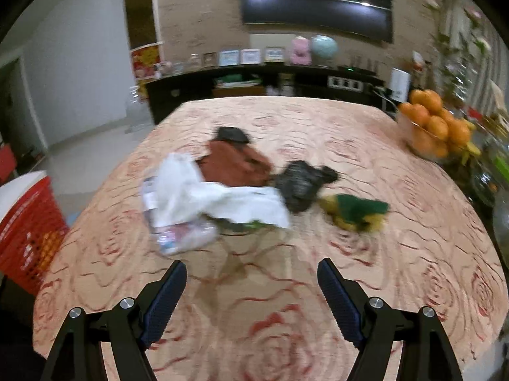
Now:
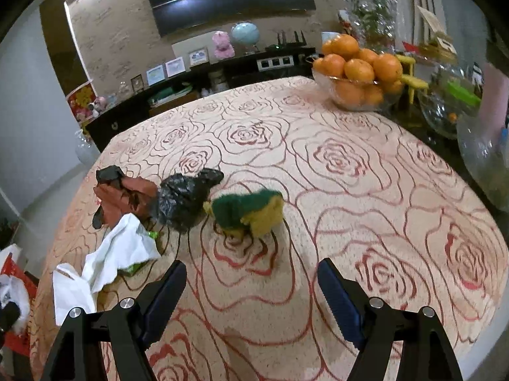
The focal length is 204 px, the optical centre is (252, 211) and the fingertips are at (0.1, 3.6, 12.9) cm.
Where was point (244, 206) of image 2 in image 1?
[374, 207]
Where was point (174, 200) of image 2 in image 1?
[306, 183]
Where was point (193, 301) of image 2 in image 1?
[307, 276]
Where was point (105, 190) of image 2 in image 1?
[222, 148]
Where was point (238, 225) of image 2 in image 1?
[358, 221]
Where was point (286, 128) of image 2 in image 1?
[373, 154]
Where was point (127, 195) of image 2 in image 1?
[250, 161]
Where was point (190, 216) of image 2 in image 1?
[307, 201]
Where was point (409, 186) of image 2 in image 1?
[455, 231]
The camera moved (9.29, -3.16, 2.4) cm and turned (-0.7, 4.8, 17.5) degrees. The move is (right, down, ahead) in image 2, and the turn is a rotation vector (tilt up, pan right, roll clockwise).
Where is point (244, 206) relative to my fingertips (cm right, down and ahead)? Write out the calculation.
Match in image 1: (374, 207)
Lens distortion: too large to triangulate
Depth ≈ 14.5 cm
Right of the camera = (x - centre x) · depth / focal length = (244 - 252) · 14.5 / 204 = -0.6 cm
Down from the camera = (y - centre y) · depth / focal length = (206 - 211) · 14.5 / 204 = -0.4 cm
Offset = (right, down, depth) - fingertips = (-0.6, -0.4, 14.5) - (0.1, 3.6, 12.9) = (-0.7, -4.0, 1.6) cm
If I closed now, would that point be between the fingertips? no
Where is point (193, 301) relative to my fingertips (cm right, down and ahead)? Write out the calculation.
Match in image 1: (307, 276)
Lens distortion: too large to triangulate
Depth ≈ 14.2 cm
Right of the camera ≈ -4.5 cm
Down from the camera ≈ 7.0 cm
Offset = (right, down, depth) - fingertips = (-4.5, 7.0, 14.2) - (0.1, 3.6, 12.9) = (-4.6, 3.4, 1.3) cm
If I closed now, would that point be between the fingertips? no
